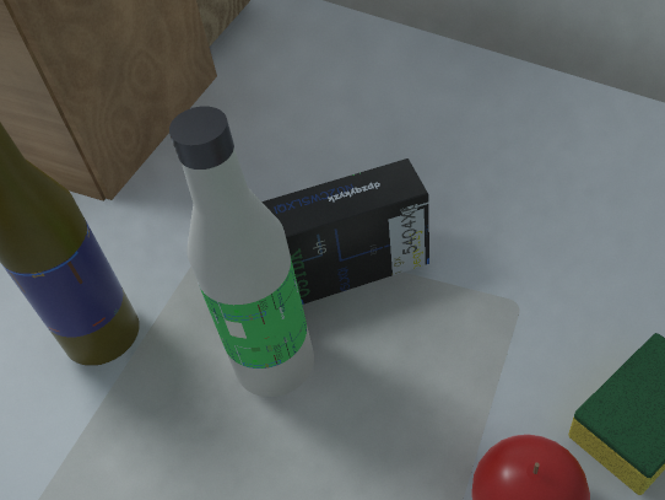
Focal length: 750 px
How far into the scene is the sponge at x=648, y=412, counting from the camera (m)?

0.466 m

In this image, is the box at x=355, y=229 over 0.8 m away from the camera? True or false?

false

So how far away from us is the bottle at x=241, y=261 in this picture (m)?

0.430 m

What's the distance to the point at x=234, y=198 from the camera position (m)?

0.410 m

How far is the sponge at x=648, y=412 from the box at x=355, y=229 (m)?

0.232 m

